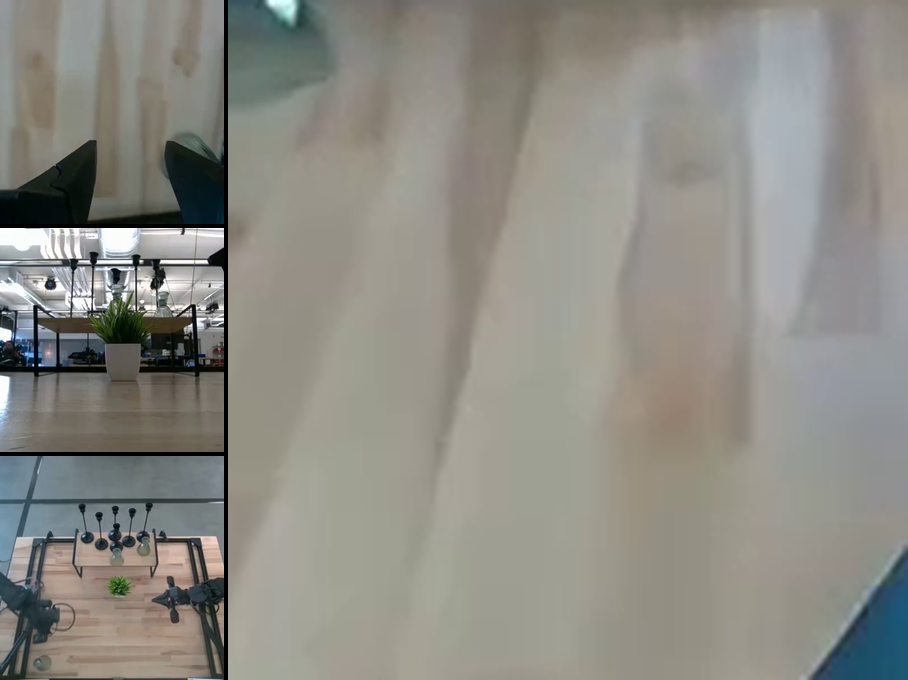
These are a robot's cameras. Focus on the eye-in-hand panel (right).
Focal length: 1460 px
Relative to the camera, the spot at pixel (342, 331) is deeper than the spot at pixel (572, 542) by 9.4 centimeters.
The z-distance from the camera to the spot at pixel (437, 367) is 46.7 centimeters.
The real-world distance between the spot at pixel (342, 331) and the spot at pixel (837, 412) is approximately 16.4 centimeters.
